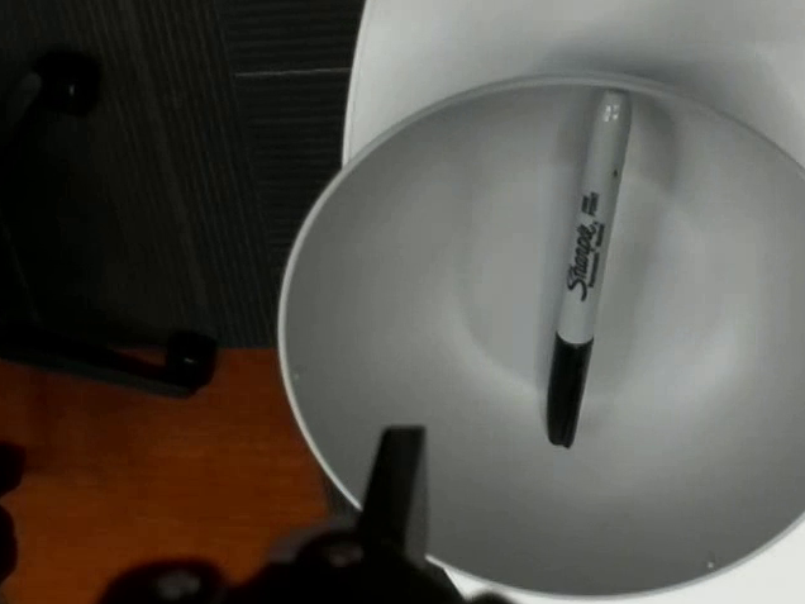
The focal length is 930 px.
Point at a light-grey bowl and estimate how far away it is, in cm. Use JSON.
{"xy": [733, 405], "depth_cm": 32.9}
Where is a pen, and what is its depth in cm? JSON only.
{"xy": [589, 260], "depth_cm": 29.7}
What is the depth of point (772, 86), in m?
0.29
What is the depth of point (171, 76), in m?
1.02
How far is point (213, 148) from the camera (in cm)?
105.4
